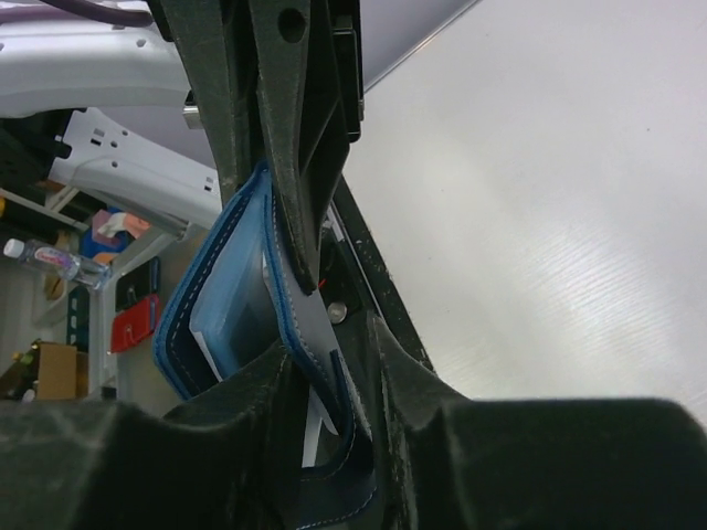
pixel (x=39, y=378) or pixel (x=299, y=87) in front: Pixel (x=299, y=87)
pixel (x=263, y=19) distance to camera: 127 mm
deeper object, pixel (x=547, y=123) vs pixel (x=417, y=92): Pixel (x=417, y=92)
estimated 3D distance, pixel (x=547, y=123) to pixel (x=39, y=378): 2027 mm
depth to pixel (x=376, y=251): 570 mm
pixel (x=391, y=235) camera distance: 564 mm
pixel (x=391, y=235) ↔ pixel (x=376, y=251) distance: 29 mm
